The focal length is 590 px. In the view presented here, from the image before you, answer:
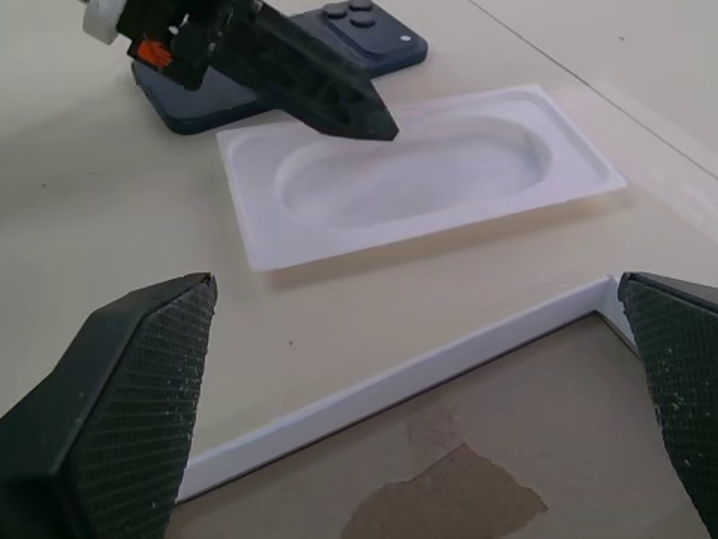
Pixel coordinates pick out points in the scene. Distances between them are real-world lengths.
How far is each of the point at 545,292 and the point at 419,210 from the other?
66mm

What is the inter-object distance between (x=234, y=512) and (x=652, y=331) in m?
0.13

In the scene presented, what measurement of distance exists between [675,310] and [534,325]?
0.447ft

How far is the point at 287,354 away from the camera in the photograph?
0.21 metres

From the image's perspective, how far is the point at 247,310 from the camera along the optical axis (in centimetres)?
22.4

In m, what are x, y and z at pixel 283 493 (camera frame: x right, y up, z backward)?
(-0.023, -0.067, -0.180)

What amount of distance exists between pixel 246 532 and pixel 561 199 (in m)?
0.19

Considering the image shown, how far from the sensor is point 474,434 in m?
0.19

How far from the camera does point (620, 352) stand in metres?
0.21

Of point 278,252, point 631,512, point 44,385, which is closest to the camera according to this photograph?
point 44,385

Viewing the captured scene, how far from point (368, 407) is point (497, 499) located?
0.161 feet

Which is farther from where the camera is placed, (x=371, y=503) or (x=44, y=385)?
(x=371, y=503)

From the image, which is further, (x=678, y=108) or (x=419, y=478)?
(x=678, y=108)

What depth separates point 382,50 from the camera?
1.125 feet

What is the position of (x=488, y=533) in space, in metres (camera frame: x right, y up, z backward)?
(0.038, -0.077, -0.173)

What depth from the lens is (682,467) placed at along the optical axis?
0.273ft

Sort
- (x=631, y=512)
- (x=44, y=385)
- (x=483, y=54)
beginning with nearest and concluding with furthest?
(x=44, y=385)
(x=631, y=512)
(x=483, y=54)

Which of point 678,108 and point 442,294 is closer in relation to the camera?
point 442,294

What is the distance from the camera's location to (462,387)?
0.20 metres

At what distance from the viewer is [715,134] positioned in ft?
0.99

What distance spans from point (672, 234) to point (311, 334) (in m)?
0.16

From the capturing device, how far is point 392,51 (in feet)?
1.13

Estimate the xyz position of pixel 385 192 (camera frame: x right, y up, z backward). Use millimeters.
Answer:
(12, 35, -268)
